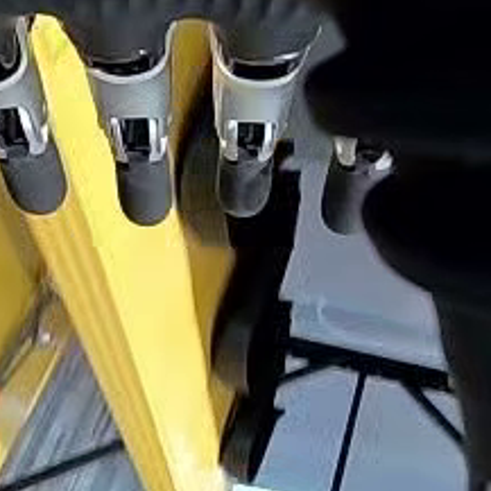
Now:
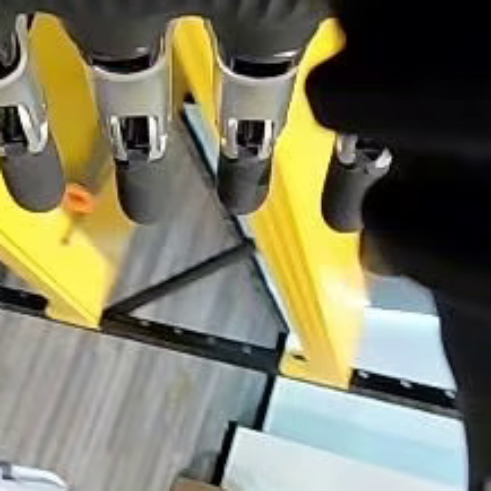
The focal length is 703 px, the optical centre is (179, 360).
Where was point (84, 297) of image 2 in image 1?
out of view
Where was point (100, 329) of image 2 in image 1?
out of view
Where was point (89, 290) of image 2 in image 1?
out of view
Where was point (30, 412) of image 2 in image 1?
out of view
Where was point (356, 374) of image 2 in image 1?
out of view
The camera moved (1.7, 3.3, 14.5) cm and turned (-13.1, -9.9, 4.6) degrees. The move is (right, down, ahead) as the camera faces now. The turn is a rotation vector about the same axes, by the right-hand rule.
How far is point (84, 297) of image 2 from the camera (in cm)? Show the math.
In image 1: out of view, so can't triangulate
Depth ~ 93.5 cm
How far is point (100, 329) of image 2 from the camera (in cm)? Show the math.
In image 1: out of view, so can't triangulate
Depth ~ 98.4 cm
